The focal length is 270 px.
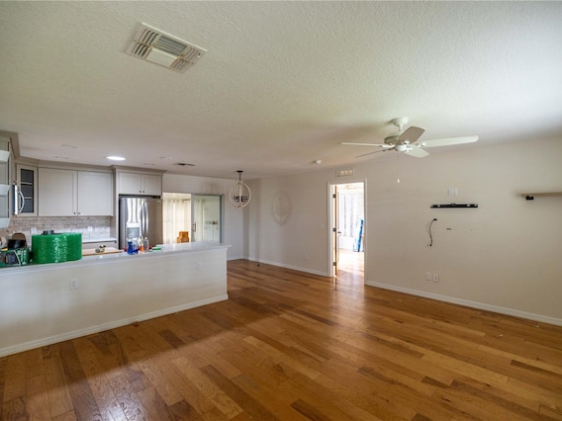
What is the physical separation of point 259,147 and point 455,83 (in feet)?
8.38

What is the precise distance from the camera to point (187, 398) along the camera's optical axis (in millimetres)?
2166

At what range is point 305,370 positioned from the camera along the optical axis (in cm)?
253

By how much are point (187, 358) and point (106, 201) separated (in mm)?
4331

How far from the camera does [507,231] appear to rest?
3805 mm

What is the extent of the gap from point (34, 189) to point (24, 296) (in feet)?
9.69

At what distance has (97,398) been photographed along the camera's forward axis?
218cm

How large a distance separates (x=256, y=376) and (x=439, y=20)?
2845 mm

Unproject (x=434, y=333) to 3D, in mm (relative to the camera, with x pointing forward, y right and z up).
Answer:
(3246, 1854, -1481)

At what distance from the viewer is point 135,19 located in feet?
4.47

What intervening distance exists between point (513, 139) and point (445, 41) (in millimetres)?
3024

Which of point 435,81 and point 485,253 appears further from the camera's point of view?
point 485,253

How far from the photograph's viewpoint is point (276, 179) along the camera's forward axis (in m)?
7.35

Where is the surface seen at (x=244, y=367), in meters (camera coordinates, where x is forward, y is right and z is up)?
(2.58, -0.33, -1.47)

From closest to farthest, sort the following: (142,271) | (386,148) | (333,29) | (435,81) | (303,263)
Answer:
(333,29), (435,81), (386,148), (142,271), (303,263)

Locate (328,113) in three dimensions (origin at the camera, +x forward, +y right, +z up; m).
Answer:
(2.58, 0.46, 0.92)

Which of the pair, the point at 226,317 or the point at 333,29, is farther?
the point at 226,317

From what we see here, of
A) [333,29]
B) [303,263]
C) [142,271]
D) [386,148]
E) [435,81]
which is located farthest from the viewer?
[303,263]

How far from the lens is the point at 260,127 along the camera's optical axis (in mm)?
3078

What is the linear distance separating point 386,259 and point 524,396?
303cm

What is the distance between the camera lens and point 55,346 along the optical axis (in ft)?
9.98

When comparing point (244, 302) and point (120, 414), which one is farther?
point (244, 302)

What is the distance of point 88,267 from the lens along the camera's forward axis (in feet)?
11.1
